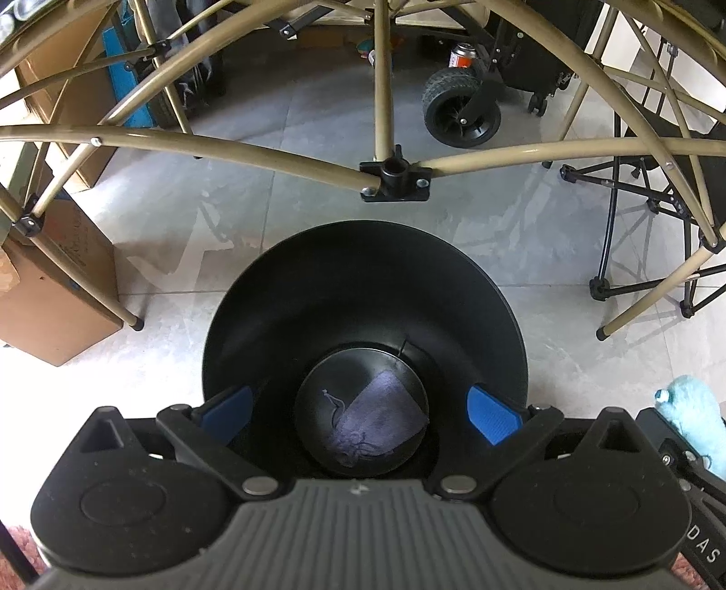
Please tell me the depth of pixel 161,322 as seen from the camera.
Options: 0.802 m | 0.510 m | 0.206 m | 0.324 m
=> 0.510 m
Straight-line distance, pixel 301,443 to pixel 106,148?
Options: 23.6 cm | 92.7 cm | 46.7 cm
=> 92.7 cm
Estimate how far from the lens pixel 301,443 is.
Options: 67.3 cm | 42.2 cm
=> 42.2 cm
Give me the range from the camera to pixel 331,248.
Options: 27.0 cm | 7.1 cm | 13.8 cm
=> 27.0 cm
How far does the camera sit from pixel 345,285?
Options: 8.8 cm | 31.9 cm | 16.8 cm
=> 31.9 cm
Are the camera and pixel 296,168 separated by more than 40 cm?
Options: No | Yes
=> No
